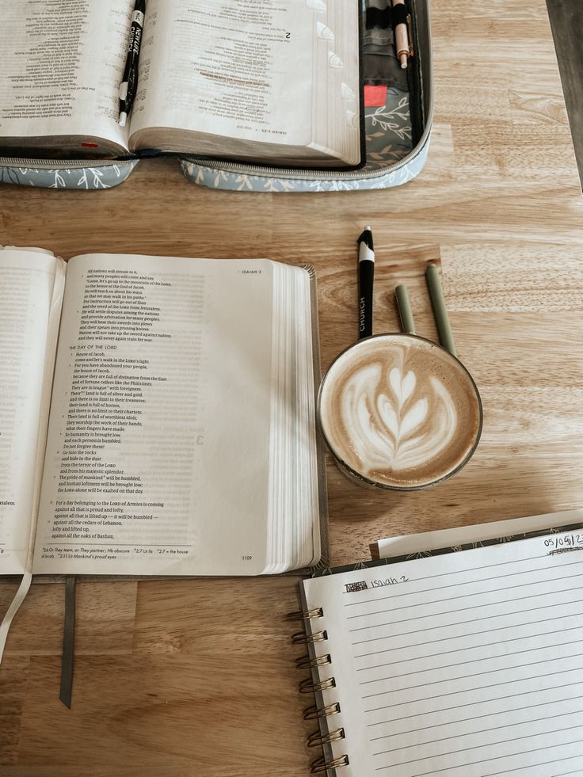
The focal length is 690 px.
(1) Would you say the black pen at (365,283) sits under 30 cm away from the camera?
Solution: No.
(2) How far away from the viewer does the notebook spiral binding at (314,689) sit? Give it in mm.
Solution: 408 mm.
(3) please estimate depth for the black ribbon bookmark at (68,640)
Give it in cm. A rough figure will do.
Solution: 43 cm.
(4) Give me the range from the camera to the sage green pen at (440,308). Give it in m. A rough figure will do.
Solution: 0.50 m.
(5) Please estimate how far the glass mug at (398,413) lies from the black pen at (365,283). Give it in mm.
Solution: 114 mm.
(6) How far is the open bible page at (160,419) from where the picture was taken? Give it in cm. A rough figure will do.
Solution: 47 cm.
